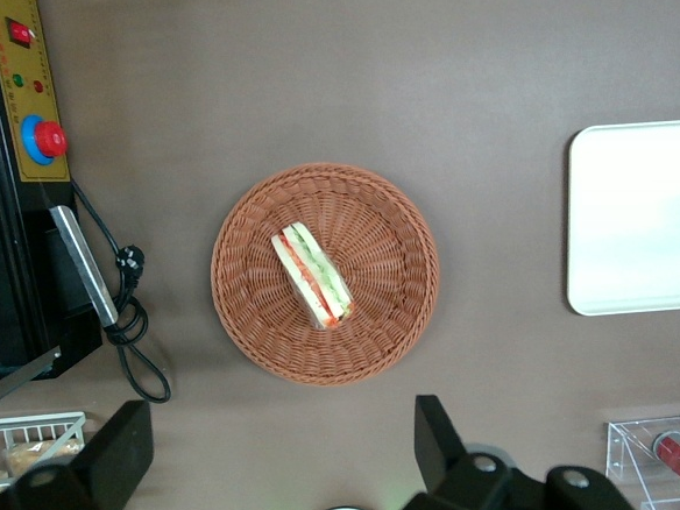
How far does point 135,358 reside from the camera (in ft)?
2.138

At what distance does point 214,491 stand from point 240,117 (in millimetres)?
558

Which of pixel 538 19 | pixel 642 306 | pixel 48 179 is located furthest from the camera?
pixel 642 306

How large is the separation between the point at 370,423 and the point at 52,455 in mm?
436

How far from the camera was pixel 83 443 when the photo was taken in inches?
25.44

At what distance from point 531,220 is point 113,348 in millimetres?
622

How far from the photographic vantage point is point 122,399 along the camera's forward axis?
0.663 meters

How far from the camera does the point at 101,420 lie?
66.8 cm

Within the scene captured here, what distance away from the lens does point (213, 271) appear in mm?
580

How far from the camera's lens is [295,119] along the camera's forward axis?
1.974 ft

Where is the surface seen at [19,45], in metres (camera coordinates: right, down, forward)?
(-0.365, -0.238, 0.513)

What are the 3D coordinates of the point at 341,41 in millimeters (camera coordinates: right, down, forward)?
(2, -279, 586)

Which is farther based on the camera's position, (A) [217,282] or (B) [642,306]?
(B) [642,306]

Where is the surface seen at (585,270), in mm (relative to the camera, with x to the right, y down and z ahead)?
(350, 22, 640)

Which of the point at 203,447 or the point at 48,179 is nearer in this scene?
the point at 48,179

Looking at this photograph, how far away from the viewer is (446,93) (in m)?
0.599

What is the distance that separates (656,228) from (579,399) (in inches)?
10.77

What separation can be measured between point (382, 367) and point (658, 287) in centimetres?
41.9

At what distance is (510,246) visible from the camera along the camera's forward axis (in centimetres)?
63.5

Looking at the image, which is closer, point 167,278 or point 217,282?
point 217,282

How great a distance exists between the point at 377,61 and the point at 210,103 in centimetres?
22.8

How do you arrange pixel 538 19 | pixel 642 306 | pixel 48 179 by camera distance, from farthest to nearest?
1. pixel 642 306
2. pixel 538 19
3. pixel 48 179

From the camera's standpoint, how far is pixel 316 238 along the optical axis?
620 mm
